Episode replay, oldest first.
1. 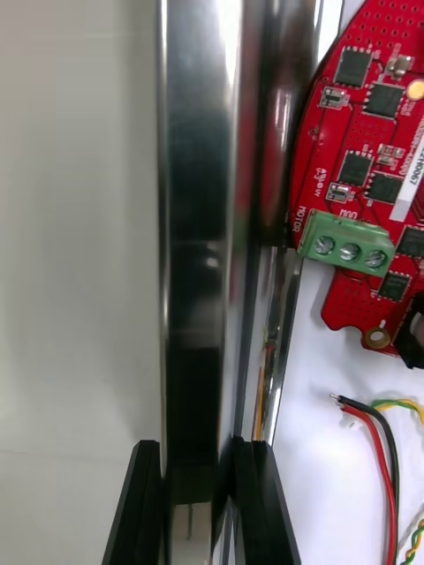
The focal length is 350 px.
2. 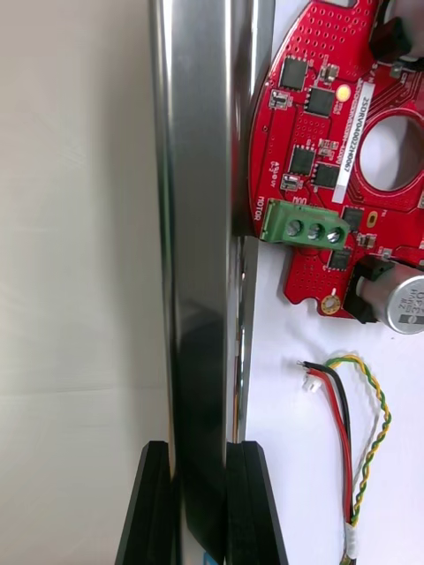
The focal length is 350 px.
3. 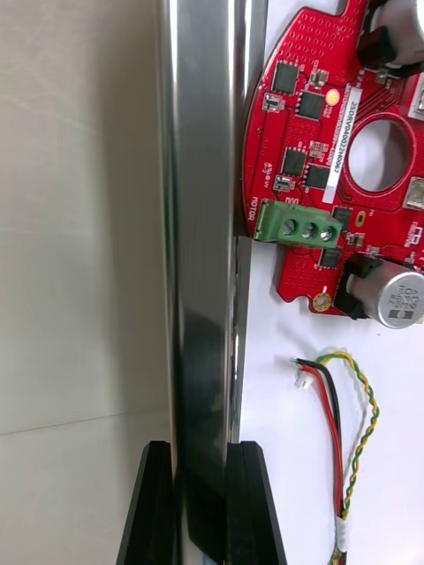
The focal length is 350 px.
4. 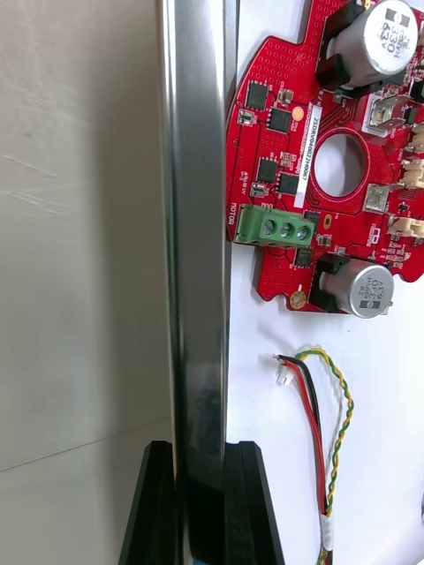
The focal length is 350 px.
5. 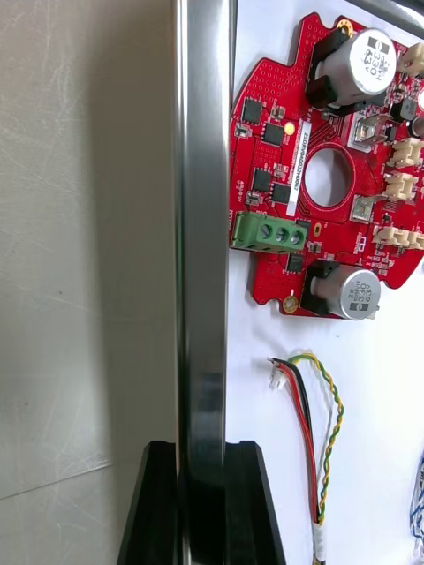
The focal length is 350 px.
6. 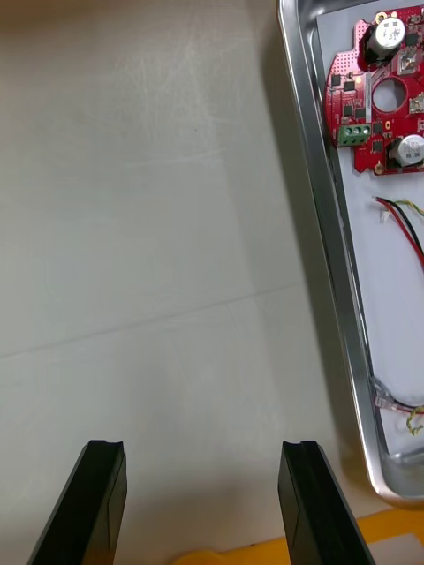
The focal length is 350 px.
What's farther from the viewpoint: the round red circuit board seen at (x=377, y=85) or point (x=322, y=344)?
point (x=322, y=344)
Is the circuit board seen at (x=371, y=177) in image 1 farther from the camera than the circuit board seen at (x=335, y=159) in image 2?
no
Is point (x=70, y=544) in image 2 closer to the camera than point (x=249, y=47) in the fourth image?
no
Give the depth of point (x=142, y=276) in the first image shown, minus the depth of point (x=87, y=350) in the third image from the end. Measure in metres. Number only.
-0.033
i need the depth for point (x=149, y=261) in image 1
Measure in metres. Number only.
0.087
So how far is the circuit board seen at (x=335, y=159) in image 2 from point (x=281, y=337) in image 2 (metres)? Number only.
0.070
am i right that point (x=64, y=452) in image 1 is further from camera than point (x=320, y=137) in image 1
yes
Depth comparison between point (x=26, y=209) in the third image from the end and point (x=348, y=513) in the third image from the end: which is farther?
point (x=348, y=513) in the third image from the end
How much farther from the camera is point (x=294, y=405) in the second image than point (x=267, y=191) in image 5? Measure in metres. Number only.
0.036
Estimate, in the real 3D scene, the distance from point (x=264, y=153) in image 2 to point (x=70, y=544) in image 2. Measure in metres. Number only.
0.196
